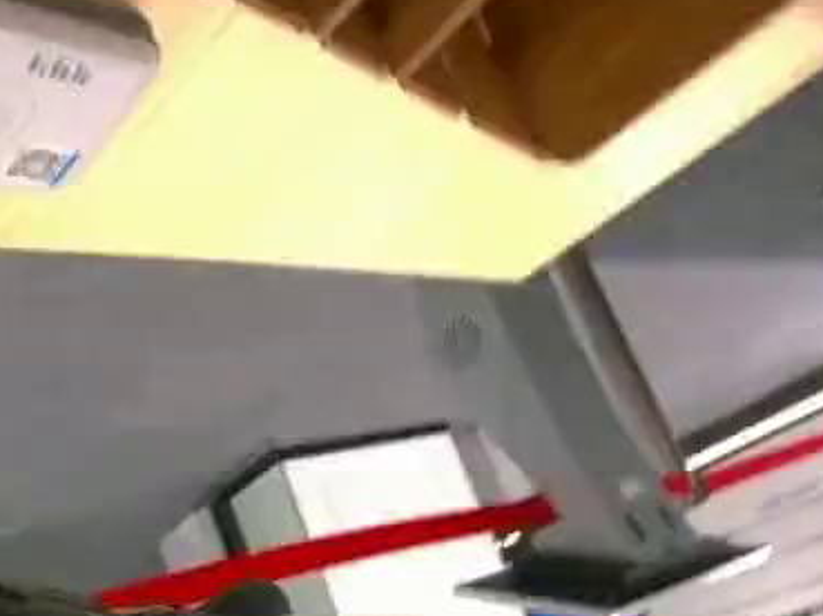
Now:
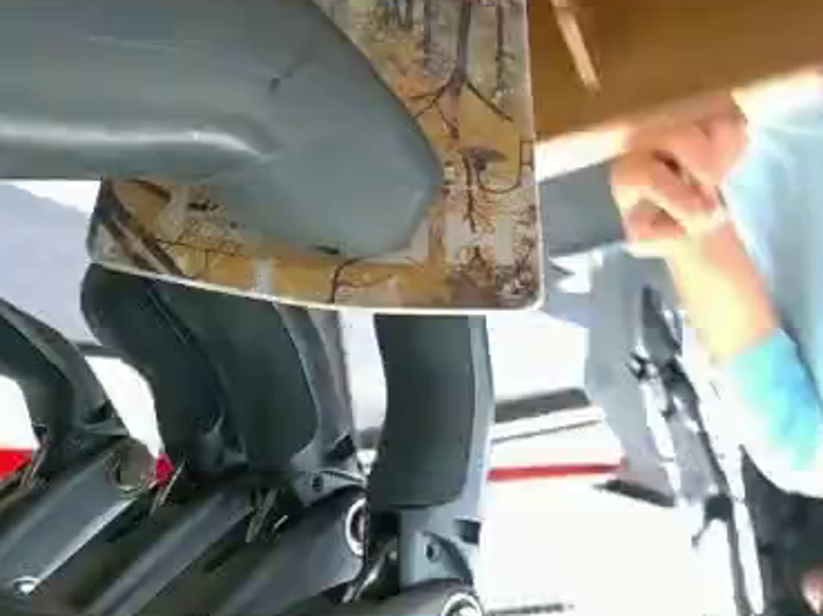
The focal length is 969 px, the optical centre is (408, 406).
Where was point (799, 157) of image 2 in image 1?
out of view
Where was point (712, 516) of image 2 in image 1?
out of view
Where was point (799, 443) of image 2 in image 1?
out of view
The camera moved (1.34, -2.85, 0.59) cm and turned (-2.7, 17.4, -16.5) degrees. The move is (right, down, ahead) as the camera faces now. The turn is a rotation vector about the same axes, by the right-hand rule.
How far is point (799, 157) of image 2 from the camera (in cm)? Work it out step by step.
In image 1: out of view, so can't triangulate
Depth by eye ≈ 88.6 cm
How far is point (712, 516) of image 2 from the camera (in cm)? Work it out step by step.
In image 1: out of view, so can't triangulate
Depth by eye ≈ 188.1 cm
